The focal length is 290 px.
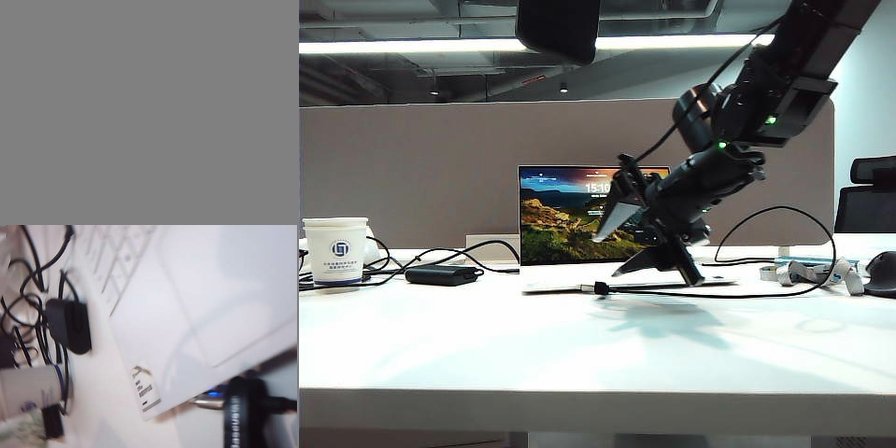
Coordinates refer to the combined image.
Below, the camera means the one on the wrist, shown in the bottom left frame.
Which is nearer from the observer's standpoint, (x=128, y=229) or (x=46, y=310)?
(x=128, y=229)

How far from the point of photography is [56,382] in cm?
40.6

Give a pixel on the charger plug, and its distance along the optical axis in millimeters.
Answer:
(247,440), 106 millimeters

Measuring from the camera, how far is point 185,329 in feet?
0.465

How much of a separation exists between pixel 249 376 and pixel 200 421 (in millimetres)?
50

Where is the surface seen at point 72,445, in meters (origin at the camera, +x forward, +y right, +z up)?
(0.488, -0.126, -0.182)

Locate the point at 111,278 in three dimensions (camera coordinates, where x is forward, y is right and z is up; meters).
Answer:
(0.211, -0.026, 0.041)

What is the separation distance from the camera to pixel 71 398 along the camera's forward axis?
43.3 centimetres

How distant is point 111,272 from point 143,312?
4.8 cm

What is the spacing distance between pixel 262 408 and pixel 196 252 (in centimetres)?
7.0

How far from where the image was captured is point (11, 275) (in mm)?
544

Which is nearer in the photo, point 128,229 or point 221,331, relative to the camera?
point 221,331

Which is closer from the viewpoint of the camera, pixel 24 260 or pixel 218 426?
pixel 218 426

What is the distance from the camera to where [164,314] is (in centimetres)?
15.7

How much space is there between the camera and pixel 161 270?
0.151 meters

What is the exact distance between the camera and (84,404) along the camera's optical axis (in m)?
0.376

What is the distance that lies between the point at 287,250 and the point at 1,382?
37.3cm

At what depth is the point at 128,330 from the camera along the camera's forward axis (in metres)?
0.201
